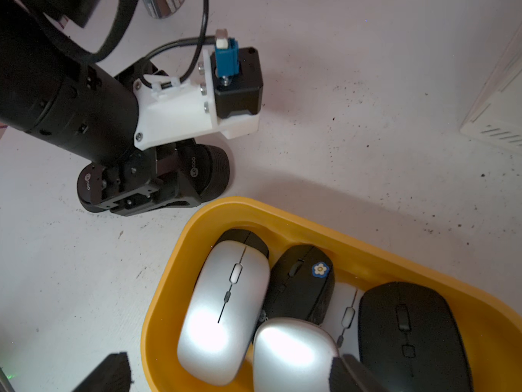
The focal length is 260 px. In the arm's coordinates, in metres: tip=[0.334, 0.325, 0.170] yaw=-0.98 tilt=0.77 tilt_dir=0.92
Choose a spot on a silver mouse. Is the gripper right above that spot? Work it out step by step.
Silver mouse: pixel (293, 375)
Where the gripper would land: (275, 335)
Offset right in the image ≈ 0.012 m
Offset up in the image ≈ -0.022 m
Image right, in the arm's axes = (cos(yaw), sin(yaw)) = (cos(-0.98), sin(-0.98)) = (0.557, -0.830)
Image up, in the arm's axes = (-sin(yaw), cos(yaw)) = (0.830, 0.557)
Move = offset right × image right + offset up × image up = 0.012 × (0.557, -0.830) + (-0.022) × (0.830, 0.557) = (-0.012, -0.022) m
New position = tip + move = (0.334, 0.325) + (-0.012, -0.022) = (0.322, 0.303) m
Length of the move = √((-0.012)² + (-0.022)²) = 0.025 m
Lined up (within 0.02 m)? 0.025 ≥ 0.02, so no
